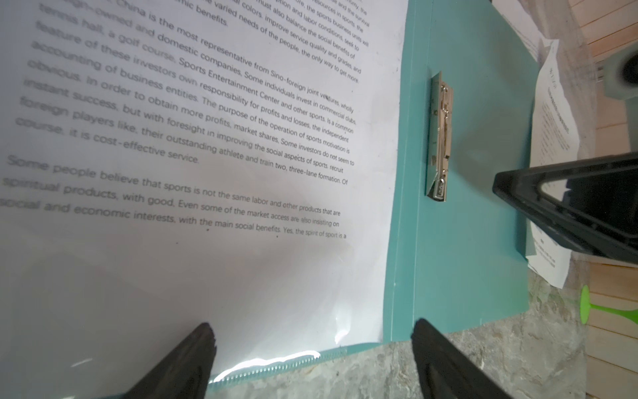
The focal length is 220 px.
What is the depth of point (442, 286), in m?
0.195
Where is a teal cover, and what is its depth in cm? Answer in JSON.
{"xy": [457, 263], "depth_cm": 20.7}
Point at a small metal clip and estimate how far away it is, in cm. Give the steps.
Position in the image: (442, 98)
Edge pixels: (436, 200), (443, 81)
Size in the image = √((443 − 436)² + (200 − 81)²) = 119 px
True size ≈ 9.5 cm
Distance from the camera = focal length × true size / size in the image = 220 × 9.5 / 119 = 17.6 cm
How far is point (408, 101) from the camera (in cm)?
17.3
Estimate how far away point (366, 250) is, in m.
0.150
